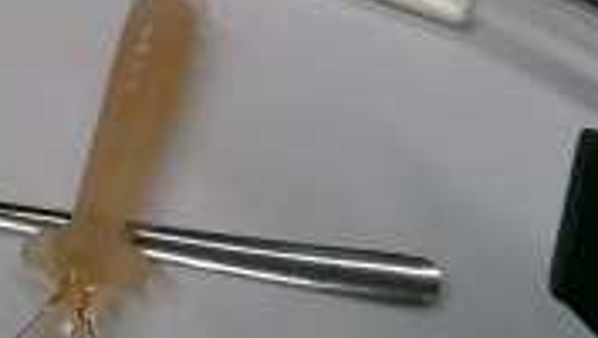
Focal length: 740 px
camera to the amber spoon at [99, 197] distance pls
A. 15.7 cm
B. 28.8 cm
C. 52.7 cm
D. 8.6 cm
A
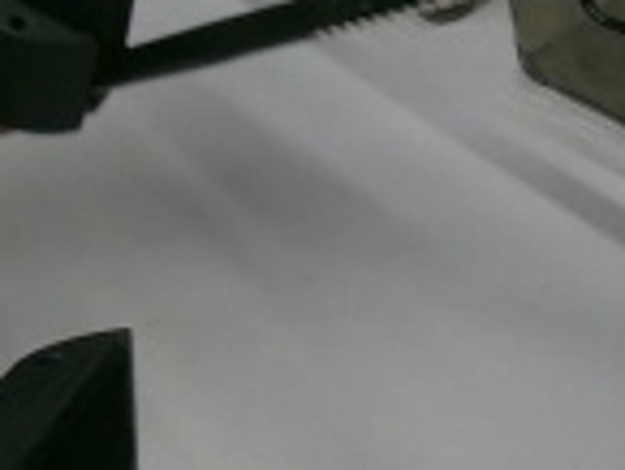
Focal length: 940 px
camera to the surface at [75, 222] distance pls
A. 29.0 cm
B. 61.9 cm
A
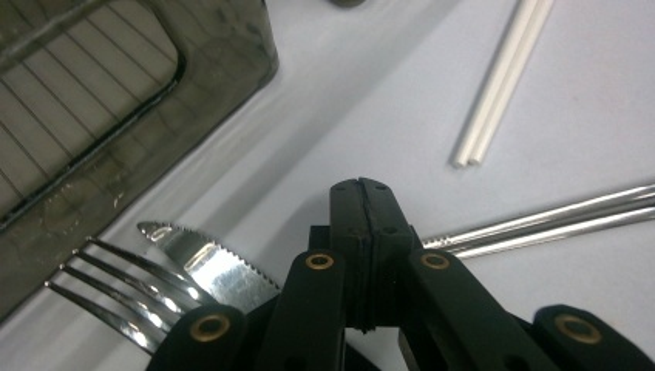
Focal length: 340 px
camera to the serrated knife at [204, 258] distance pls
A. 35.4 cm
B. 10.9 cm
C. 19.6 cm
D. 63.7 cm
B
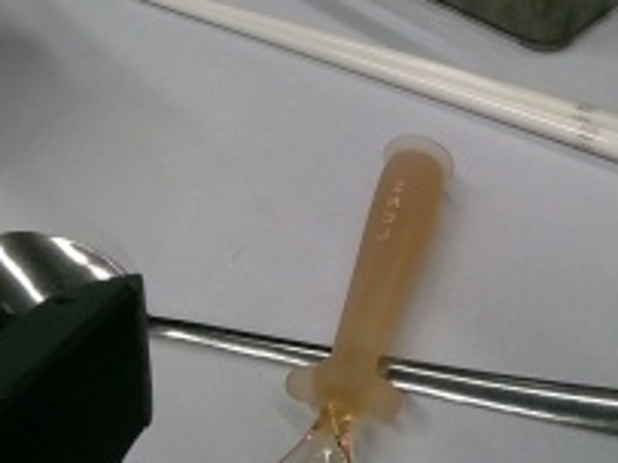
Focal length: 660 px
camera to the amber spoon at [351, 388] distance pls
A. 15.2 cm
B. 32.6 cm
A
